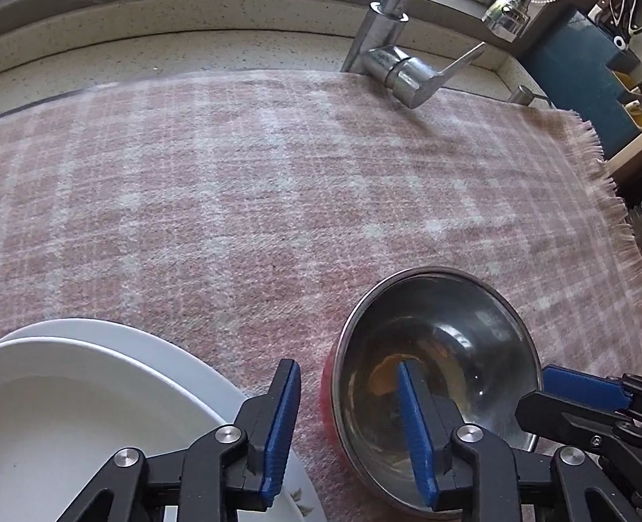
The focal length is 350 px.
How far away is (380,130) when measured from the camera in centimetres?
26.2

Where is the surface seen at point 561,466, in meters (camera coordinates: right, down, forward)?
(0.053, 0.046, 0.054)

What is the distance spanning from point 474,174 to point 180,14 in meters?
0.354

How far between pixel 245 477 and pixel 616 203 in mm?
509

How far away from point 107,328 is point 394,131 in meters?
0.246

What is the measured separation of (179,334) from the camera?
0.157 m

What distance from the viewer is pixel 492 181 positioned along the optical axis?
0.934 ft

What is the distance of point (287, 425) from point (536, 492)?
6.9cm

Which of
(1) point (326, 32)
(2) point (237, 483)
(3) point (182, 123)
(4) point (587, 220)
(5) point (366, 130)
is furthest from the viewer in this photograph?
(1) point (326, 32)

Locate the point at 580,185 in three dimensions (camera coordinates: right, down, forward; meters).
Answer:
(0.337, -0.104, 0.354)

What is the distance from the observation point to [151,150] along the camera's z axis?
0.197 metres

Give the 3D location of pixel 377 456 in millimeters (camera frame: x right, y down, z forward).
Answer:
(26, 94, 146)

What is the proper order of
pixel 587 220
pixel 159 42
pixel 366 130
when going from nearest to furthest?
pixel 366 130 < pixel 159 42 < pixel 587 220

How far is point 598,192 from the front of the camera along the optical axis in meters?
0.356

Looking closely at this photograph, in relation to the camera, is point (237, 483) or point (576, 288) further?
point (576, 288)

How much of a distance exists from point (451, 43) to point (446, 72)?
0.250m

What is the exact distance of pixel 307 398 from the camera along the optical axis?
6.39 inches

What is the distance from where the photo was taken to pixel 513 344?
152 millimetres

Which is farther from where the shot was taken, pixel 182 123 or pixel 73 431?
pixel 182 123

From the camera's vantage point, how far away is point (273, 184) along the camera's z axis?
21.1cm

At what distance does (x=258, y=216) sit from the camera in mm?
197

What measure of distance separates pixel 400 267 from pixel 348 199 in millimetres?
55
